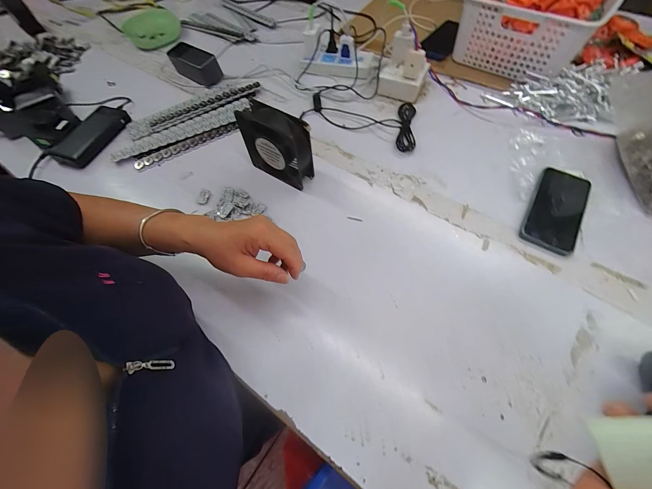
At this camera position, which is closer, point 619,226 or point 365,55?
point 619,226

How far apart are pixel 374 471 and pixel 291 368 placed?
0.463ft

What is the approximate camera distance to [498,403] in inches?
12.99

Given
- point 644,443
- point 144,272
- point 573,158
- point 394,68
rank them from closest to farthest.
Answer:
point 644,443 → point 144,272 → point 573,158 → point 394,68

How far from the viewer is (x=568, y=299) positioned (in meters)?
0.39

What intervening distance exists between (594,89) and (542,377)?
61.8 cm

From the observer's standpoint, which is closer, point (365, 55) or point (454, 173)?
point (454, 173)

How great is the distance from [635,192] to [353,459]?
0.60 m

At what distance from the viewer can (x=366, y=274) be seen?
0.41 metres

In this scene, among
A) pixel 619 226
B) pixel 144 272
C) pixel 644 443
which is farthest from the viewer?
pixel 619 226

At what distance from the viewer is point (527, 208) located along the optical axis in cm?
45.5

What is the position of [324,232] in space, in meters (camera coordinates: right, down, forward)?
(-0.002, -0.019, 0.449)

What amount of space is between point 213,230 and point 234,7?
0.83 meters

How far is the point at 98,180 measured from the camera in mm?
516

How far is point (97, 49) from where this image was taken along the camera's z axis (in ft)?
2.38

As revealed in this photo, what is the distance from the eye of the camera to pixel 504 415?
0.32m

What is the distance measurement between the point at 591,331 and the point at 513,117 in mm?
418

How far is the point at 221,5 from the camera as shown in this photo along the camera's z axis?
2.693 ft

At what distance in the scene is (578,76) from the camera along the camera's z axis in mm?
574

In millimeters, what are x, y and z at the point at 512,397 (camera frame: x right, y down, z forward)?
(223, 183, 332)

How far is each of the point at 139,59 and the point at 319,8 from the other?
1.549 feet

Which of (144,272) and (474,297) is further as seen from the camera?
(474,297)

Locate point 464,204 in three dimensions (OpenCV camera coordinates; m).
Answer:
(0.234, -0.067, 0.467)
